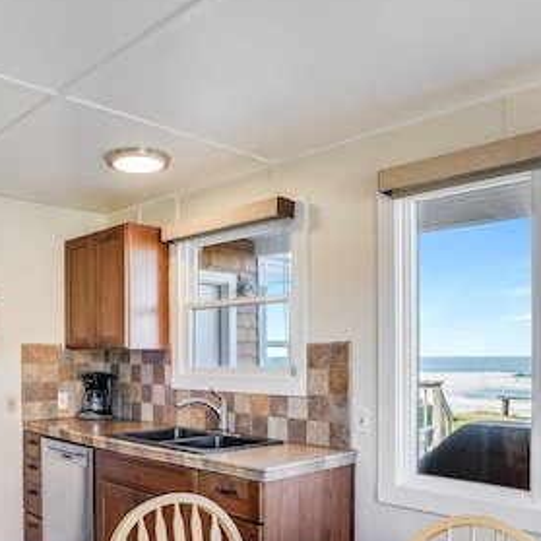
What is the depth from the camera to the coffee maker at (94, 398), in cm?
414.1
